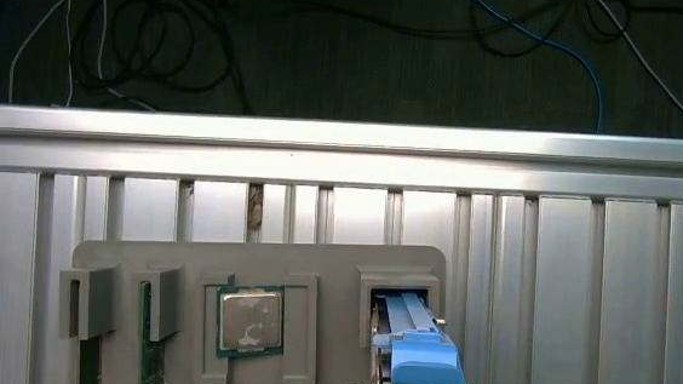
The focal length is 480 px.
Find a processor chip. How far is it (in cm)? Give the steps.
Location: (248, 310)
Edges: (250, 287), (250, 354)
Apparent span = 354 - 287 = 67 px
True span ≈ 3.6 cm
Distance from the camera = focal length × true span / apparent span = 480 × 3.6 / 67 = 25.8 cm
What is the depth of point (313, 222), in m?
0.274
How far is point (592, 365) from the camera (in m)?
0.279
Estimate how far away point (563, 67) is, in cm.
112.3
